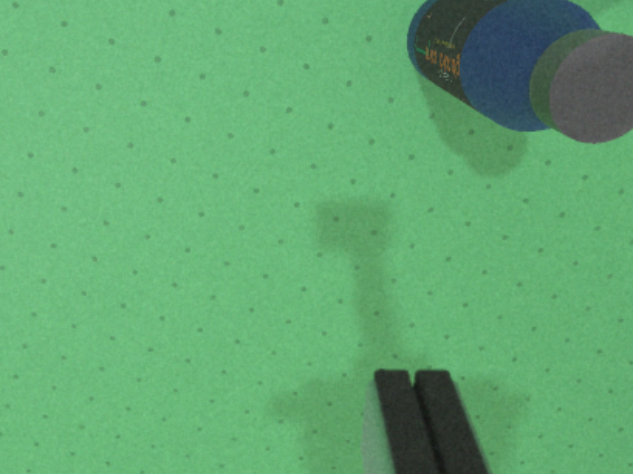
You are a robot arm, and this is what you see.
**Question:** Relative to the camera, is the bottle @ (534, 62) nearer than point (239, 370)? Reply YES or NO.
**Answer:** YES

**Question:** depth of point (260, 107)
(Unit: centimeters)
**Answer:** 29.7

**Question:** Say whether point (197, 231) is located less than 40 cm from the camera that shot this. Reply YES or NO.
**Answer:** YES

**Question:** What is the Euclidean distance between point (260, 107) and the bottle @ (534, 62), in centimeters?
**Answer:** 14.7

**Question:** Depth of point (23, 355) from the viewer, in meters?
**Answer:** 0.342

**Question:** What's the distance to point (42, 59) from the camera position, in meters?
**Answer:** 0.276

